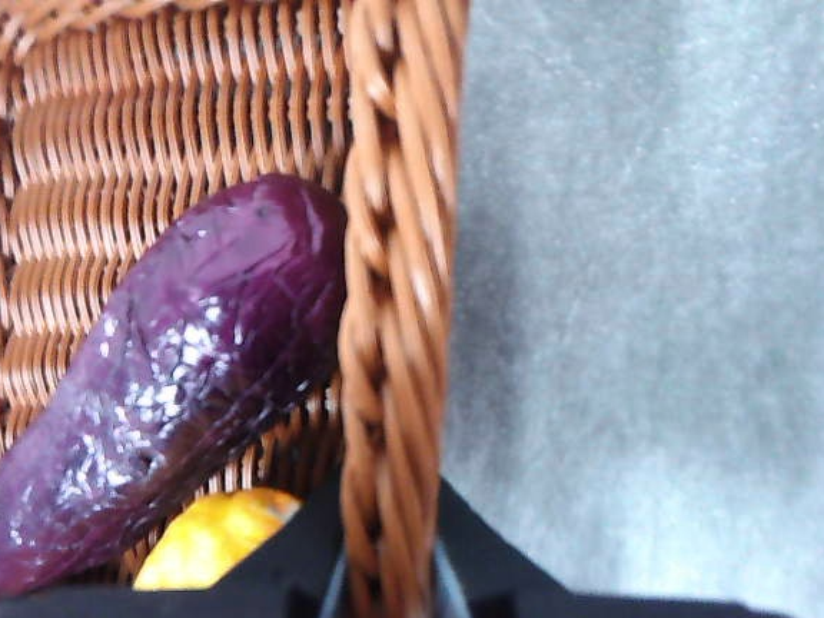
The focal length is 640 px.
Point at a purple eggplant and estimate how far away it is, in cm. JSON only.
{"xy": [215, 335], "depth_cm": 12.1}
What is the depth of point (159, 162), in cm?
18.3
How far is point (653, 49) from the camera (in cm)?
14.2
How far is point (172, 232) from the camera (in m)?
0.130
